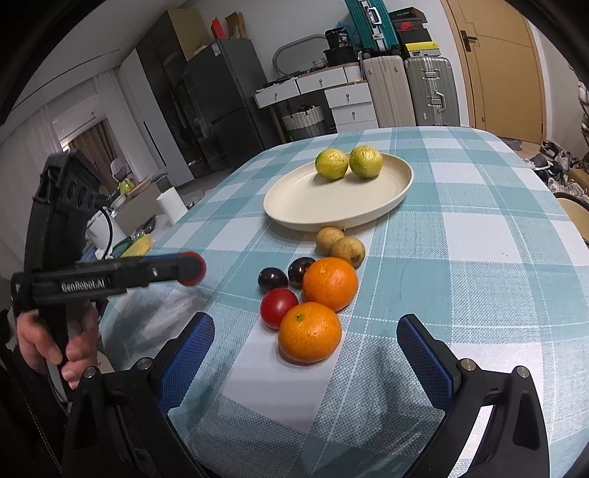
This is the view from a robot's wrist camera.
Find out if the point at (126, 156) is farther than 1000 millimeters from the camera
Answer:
yes
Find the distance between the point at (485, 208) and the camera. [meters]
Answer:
0.189 meters
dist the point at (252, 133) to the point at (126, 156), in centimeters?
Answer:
210.0 centimeters
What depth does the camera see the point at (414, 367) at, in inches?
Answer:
3.4 inches
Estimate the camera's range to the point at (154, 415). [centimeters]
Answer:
4.1 centimeters
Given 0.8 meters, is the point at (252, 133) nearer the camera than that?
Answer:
no
